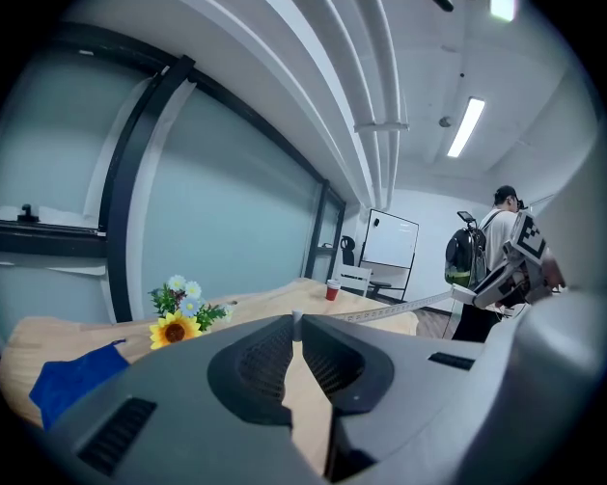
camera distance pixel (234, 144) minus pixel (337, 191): -128 cm
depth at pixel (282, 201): 122 cm
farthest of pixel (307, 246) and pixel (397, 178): Pixel (397, 178)
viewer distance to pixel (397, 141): 99 cm
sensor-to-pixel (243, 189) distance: 88 cm
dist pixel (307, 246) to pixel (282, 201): 70 cm
